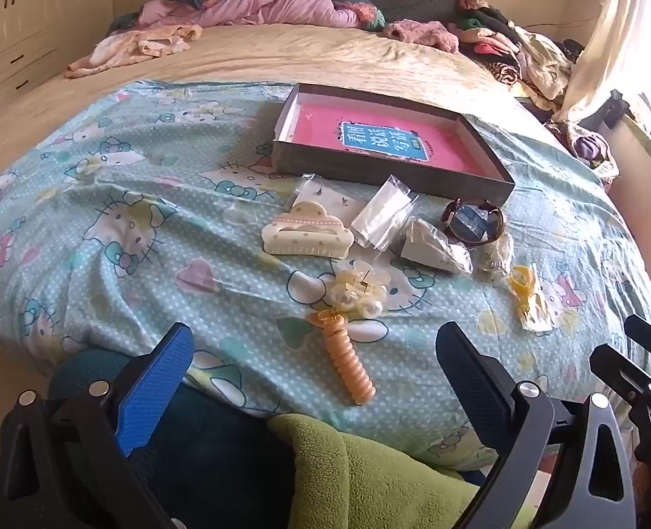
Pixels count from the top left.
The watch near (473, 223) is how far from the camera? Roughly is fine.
approx. 285 millimetres
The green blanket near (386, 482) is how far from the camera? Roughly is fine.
approx. 133 millimetres
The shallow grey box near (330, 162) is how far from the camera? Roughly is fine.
approx. 302 millimetres
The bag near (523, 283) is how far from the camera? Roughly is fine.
approx. 269 millimetres
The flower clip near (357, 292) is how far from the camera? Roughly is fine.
approx. 219 millimetres
